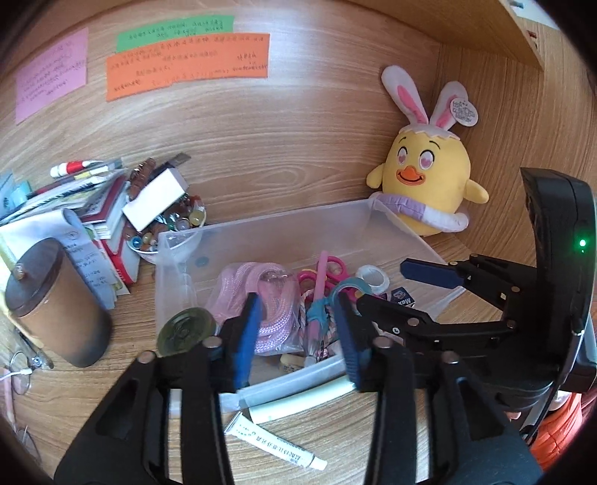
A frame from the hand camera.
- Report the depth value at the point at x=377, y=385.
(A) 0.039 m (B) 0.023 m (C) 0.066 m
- (C)
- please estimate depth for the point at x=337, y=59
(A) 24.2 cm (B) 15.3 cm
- (A)
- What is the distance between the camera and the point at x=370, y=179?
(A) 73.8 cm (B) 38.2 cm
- (B)
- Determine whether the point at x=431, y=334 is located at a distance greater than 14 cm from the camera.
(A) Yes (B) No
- (B)
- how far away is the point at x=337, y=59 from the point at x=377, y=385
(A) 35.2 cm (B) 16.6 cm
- (A)
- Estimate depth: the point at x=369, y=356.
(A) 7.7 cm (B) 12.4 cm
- (A)
